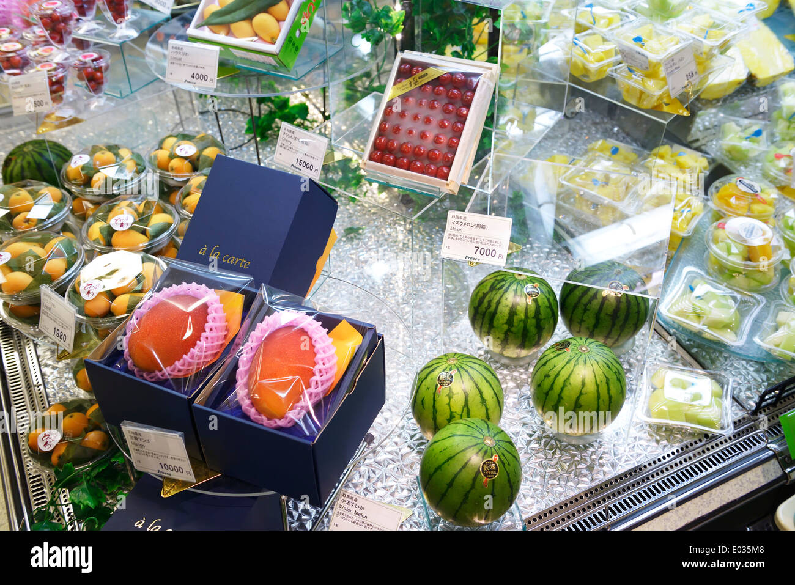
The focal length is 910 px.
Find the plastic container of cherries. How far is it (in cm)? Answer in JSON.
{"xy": [429, 121], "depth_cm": 161.7}
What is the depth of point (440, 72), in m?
1.64
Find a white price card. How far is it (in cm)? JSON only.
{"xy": [364, 514], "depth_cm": 135.7}
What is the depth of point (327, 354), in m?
1.25
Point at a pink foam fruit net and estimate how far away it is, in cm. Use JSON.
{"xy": [315, 381], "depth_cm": 123.9}
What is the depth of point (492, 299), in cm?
151.5
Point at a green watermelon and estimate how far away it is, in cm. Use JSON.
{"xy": [471, 472], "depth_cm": 126.3}
